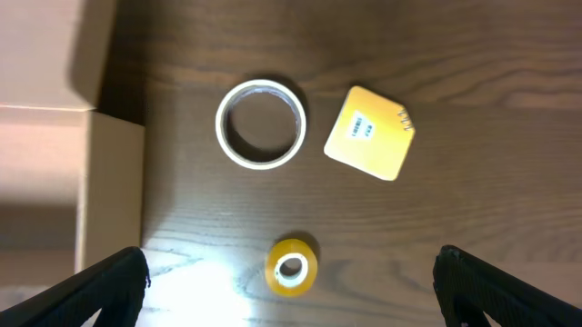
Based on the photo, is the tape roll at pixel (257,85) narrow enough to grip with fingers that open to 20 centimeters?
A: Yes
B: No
A
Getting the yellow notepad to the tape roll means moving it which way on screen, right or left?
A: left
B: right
A
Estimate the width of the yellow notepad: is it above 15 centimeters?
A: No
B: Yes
A
